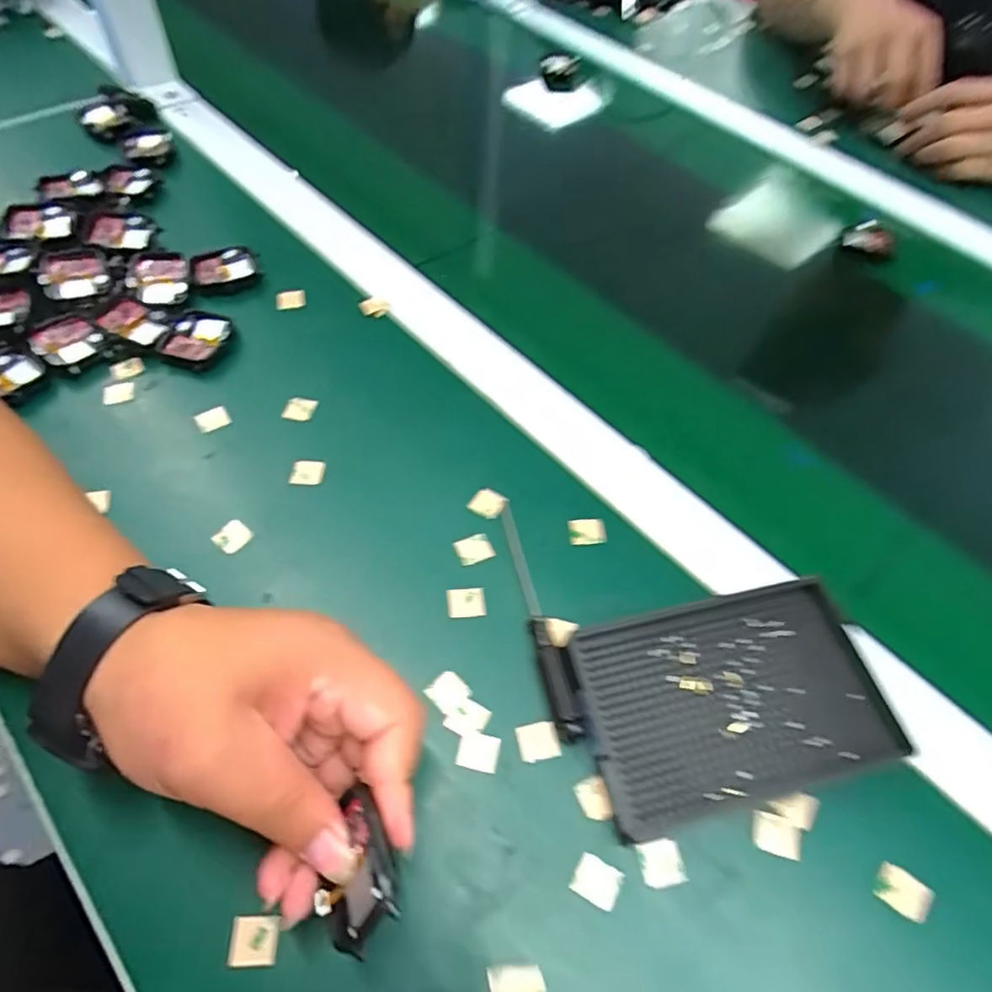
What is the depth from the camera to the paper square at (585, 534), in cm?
34.5
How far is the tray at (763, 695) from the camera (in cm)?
28.8
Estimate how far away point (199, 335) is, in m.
0.40
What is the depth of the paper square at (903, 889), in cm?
25.7
